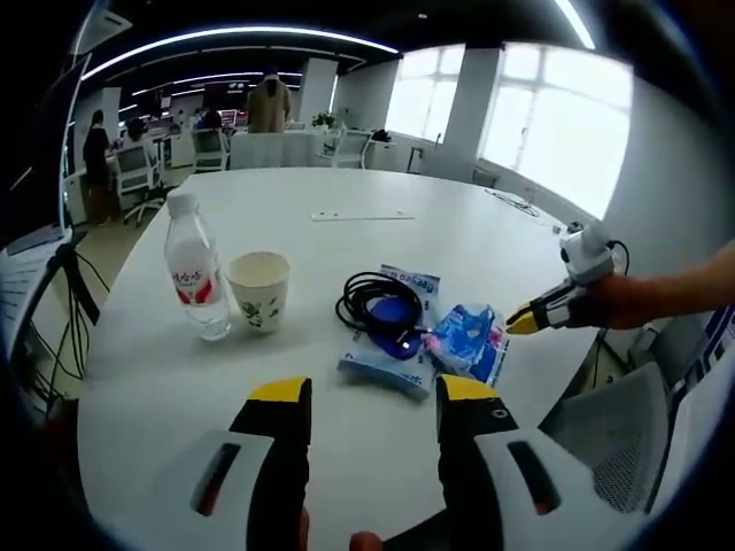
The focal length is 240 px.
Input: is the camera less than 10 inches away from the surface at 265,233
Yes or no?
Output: no
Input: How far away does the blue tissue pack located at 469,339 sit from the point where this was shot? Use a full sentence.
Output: As far as I can tell, the blue tissue pack located at 469,339 is 11.4 inches from the camera.
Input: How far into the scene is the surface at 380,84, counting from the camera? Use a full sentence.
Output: The estimated depth of the surface at 380,84 from the camera is 158.0 inches.
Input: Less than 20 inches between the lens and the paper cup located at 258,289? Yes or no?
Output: yes
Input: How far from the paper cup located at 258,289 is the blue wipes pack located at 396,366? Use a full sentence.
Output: As the crow flies, the blue wipes pack located at 396,366 to the paper cup located at 258,289 is 6.6 inches.
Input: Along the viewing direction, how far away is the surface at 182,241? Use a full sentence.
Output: In this image, the depth of the surface at 182,241 is roughly 6.5 inches.
